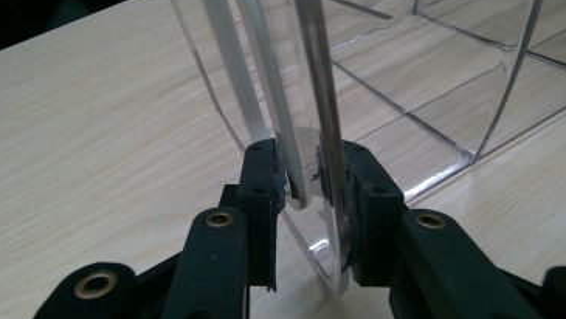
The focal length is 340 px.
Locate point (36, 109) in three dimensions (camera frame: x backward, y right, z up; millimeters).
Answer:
(-251, -189, 39)

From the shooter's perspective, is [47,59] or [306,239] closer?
[306,239]

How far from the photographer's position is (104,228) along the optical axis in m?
0.159

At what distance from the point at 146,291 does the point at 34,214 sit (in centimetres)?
15.4

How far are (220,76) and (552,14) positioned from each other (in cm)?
21.1

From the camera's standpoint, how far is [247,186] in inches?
3.14

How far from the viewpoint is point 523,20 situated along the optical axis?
208 mm

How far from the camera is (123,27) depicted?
0.331 meters

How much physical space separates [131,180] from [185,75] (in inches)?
3.81

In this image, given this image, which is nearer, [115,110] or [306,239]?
[306,239]

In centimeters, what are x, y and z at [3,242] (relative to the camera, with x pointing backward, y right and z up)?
(-16.6, -14.0, -4.2)

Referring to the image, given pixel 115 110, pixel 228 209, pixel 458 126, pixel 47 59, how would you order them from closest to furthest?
pixel 228 209 < pixel 458 126 < pixel 115 110 < pixel 47 59

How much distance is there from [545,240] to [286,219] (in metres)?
0.092

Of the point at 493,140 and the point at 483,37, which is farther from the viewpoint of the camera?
the point at 483,37

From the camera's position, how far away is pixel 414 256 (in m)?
0.064

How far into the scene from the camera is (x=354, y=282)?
12.1 centimetres

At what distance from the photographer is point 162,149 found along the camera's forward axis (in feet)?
0.626

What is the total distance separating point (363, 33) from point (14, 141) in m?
0.254

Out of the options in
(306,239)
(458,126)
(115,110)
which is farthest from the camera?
(115,110)

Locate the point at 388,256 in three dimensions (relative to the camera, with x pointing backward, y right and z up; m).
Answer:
(-0.078, 0.024, -0.022)

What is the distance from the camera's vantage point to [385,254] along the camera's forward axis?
0.078 m

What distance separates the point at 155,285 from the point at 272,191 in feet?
0.104

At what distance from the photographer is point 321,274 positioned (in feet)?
0.414
